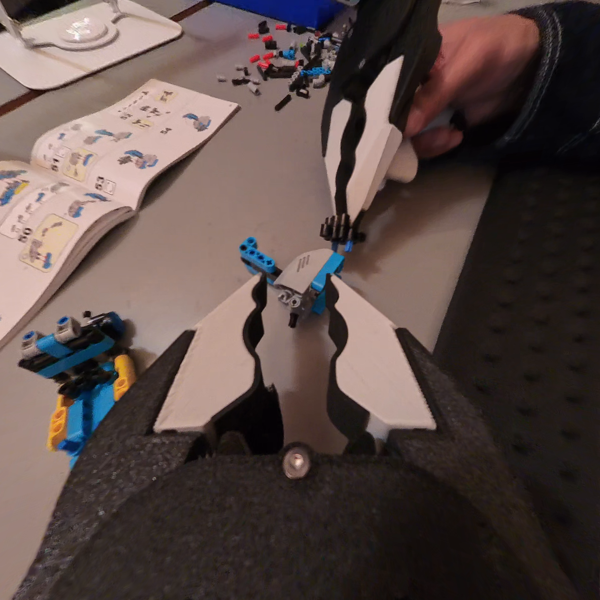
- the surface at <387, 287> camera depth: 20.2 cm
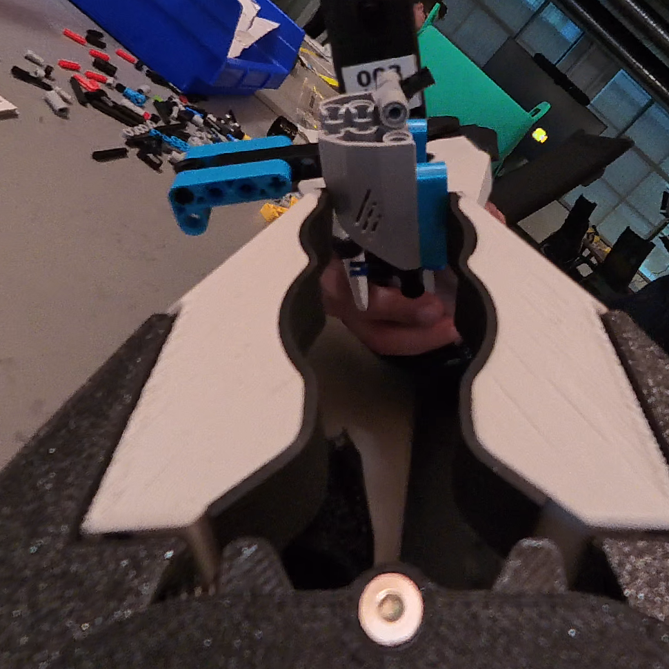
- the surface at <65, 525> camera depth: 7.0 cm
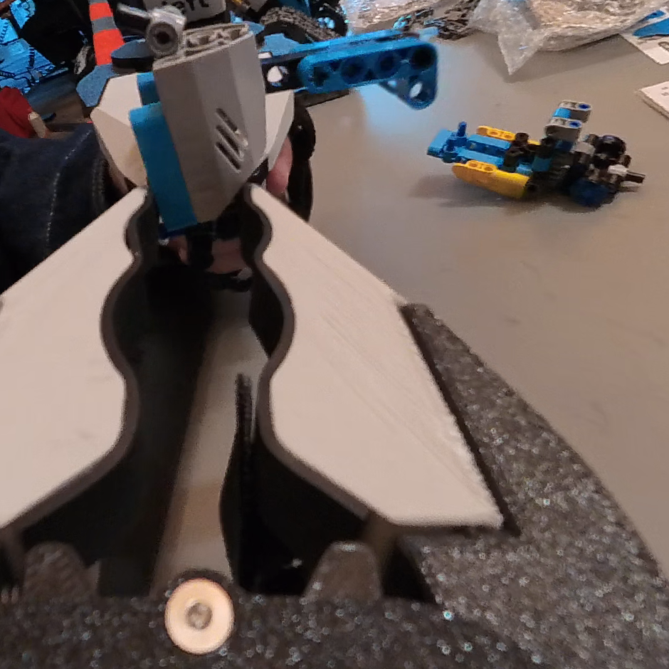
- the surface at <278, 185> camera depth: 24.7 cm
